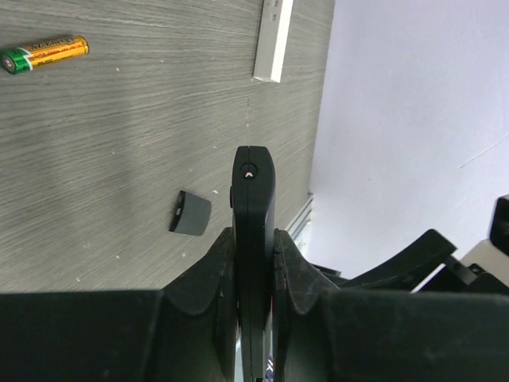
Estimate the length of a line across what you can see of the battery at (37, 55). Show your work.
Actual span ~ 4.3 cm
Opposite edges: (0, 63), (89, 45)
Span in pixels = sqrt((89 - 0)**2 + (63 - 45)**2) = 91 px
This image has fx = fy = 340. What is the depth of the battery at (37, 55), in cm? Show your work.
Distance from the camera = focal length * actual span / span in pixels = 340 * 4.3 / 91 = 16.1 cm
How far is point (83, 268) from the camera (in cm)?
22.4
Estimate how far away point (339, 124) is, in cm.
77.1
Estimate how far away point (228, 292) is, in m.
0.089
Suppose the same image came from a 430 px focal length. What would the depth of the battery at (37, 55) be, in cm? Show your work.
Distance from the camera = focal length * actual span / span in pixels = 430 * 4.3 / 91 = 20.3 cm
